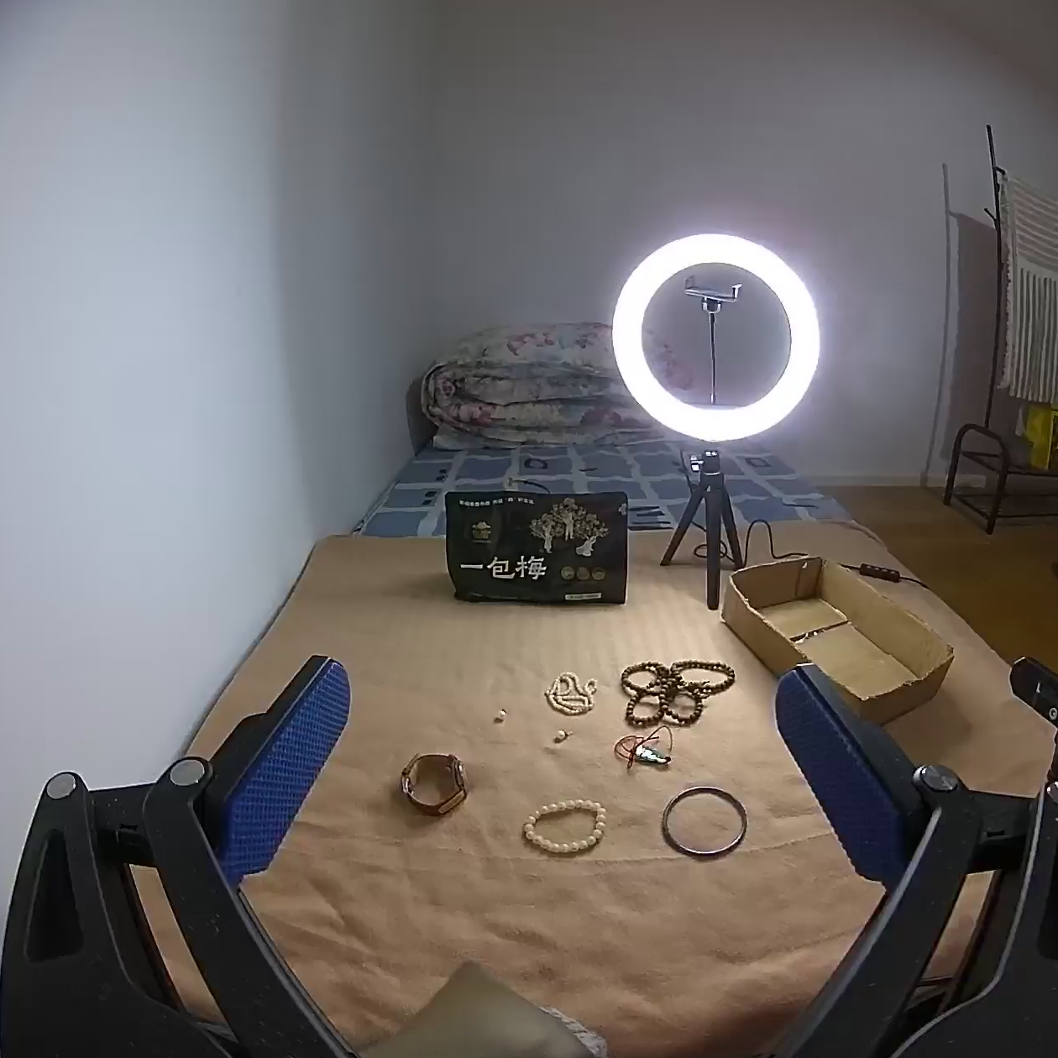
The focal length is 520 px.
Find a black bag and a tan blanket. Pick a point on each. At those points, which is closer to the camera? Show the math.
Black bag: pixel (537, 550), depth: about 66.2 cm
Tan blanket: pixel (556, 952), depth: about 25.8 cm
Depths: 25.8 < 66.2
Closer: tan blanket
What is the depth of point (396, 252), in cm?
118.0
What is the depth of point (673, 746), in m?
0.437
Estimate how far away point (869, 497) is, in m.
1.900
